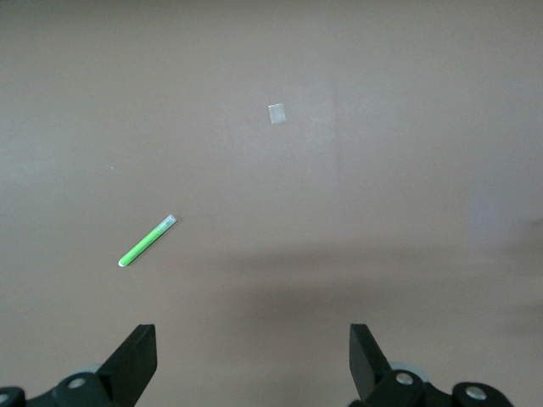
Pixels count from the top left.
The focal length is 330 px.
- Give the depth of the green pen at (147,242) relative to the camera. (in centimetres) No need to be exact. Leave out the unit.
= 58
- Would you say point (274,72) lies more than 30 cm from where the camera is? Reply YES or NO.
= YES
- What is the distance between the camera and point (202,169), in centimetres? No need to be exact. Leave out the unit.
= 56
